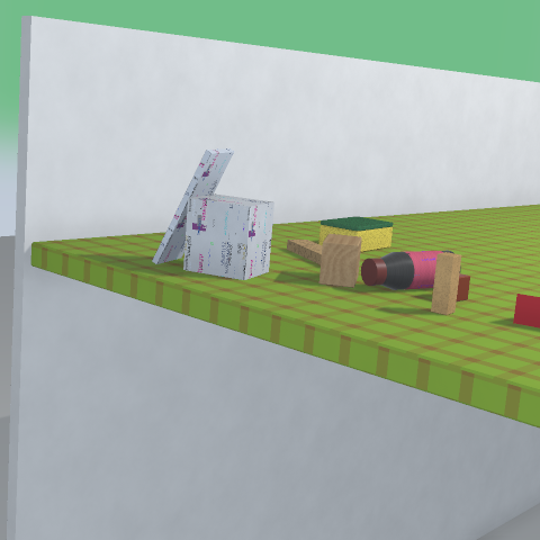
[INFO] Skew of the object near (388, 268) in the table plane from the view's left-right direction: 31°
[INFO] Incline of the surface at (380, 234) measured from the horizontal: 88°
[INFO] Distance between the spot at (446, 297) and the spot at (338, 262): 14.5 centimetres
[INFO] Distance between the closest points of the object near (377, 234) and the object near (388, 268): 18.1 centimetres
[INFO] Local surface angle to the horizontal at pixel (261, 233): 90°
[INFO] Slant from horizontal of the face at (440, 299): 90°
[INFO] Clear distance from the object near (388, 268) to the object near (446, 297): 7.0 centimetres
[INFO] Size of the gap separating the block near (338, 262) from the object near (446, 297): 11.1 centimetres
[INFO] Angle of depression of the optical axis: 11°
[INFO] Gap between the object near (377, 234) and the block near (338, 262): 16.6 centimetres
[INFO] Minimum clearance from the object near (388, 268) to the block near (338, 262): 0.5 centimetres
